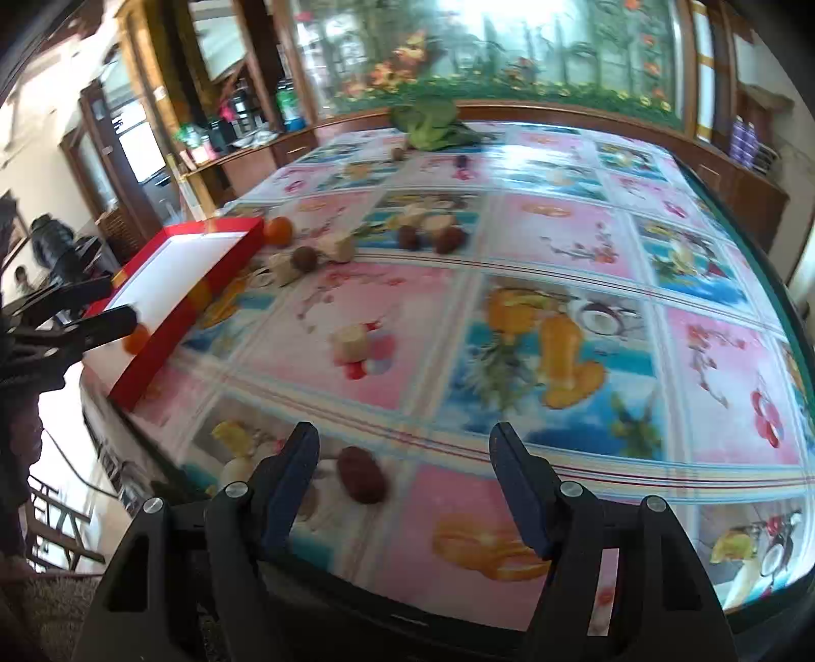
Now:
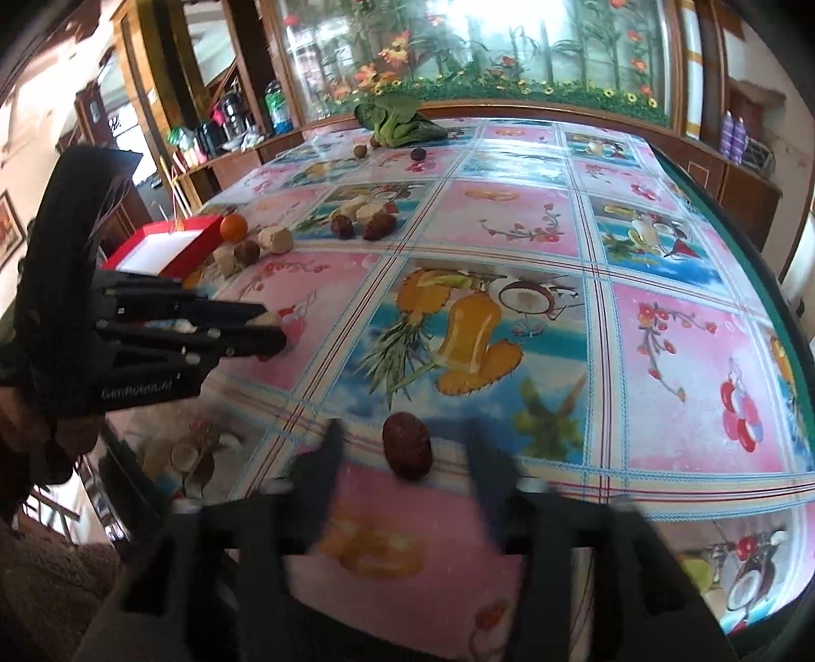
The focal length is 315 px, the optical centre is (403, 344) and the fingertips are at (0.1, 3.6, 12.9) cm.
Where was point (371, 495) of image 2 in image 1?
[505, 506]
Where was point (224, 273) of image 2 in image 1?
[281, 281]
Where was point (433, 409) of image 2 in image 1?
[542, 421]
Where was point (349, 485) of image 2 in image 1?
[483, 500]
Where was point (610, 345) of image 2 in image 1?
[670, 362]
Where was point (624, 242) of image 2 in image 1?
[667, 264]
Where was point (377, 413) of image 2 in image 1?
[493, 429]
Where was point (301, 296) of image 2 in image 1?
[382, 310]
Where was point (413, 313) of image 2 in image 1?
[506, 333]
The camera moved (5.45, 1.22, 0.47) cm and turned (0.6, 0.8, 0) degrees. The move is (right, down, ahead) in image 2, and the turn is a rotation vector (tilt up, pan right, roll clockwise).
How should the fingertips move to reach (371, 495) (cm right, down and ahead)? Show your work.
Same point in image 1: (505, 506)
Lens distortion: too large to triangulate
Depth by eye ≈ 11.4 cm
Right of the camera ≈ -1.3 cm
Down from the camera ≈ 6.0 cm
From the fingertips = (right, down, depth) - fingertips = (-1.3, 6.0, 11.4) - (0.1, 3.6, 12.9) = (-1.4, 2.4, -1.5) cm
Between the fingers? no
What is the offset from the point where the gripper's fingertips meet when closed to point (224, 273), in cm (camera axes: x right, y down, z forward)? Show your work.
Same point in image 1: (281, 281)
Lens distortion: too large to triangulate
Depth by eye ≈ 24.9 cm
Right of the camera ≈ -16.4 cm
Down from the camera ≈ -6.5 cm
From the fingertips = (right, down, depth) - fingertips = (-16.4, -6.5, 24.9) - (0.1, 3.6, 12.9) = (-16.5, -10.1, 12.0) cm
Between the fingers? no
